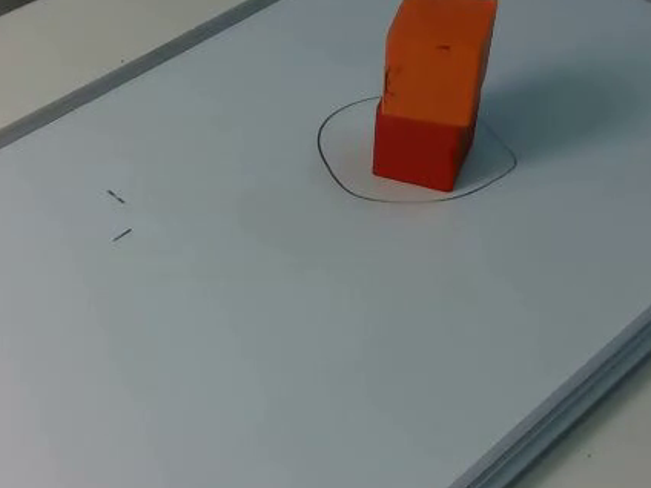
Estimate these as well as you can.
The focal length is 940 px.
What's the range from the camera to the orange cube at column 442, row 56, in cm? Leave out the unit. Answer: 50.2
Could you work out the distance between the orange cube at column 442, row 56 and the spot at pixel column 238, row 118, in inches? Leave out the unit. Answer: 6.9
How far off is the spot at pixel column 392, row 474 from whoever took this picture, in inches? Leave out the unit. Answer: 17.3
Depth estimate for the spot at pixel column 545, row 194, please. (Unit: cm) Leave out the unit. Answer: 57.0
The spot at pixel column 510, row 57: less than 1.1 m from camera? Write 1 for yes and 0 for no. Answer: 1
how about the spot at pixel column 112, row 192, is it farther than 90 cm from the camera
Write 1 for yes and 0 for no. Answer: 0
